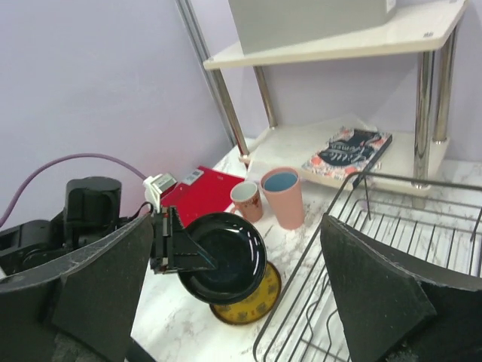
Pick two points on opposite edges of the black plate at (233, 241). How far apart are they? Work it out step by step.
Real size ≈ 15.3 cm
Opposite edges: (216, 304), (231, 213)
Size in pixels = √((231 - 216)² + (304 - 213)²) = 92 px
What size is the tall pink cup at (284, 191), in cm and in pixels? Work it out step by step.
Real size ≈ 14.0 cm
Opposite edges: (274, 170), (301, 224)
Size in pixels = √((301 - 274)² + (224 - 170)²) = 60 px
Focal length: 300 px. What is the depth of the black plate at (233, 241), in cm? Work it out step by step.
Distance from the camera = focal length · real size / size in pixels = 300 · 15.3 / 92 = 49.9 cm
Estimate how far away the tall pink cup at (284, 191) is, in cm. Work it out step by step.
Distance from the camera = focal length · real size / size in pixels = 300 · 14.0 / 60 = 70.0 cm
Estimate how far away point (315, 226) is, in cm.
66.4
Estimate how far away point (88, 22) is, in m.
0.690
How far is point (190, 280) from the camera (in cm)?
49.2
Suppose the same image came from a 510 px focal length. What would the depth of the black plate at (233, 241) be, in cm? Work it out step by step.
Distance from the camera = focal length · real size / size in pixels = 510 · 15.3 / 92 = 84.8 cm
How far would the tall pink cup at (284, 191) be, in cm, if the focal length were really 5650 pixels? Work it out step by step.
Distance from the camera = focal length · real size / size in pixels = 5650 · 14.0 / 60 = 1318.3 cm
